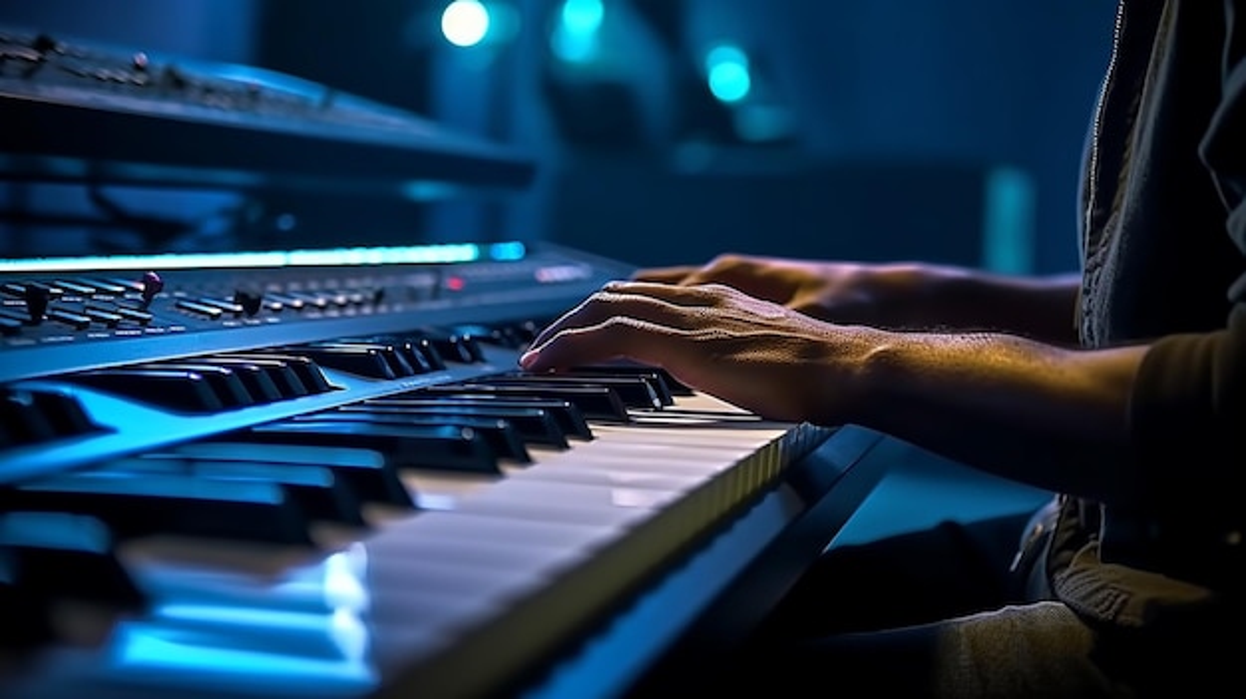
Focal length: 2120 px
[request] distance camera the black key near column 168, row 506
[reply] 58.6cm
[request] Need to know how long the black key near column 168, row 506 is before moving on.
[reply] 8.5cm
